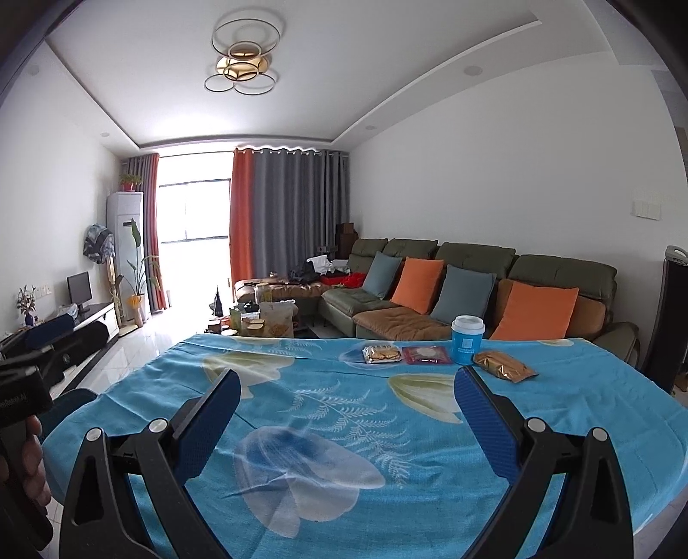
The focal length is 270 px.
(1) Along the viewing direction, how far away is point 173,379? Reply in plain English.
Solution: Somewhere near 0.34 metres.
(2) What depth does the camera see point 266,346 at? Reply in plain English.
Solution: Roughly 0.50 metres from the viewpoint.
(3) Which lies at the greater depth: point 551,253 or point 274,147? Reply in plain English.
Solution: It would be point 274,147.
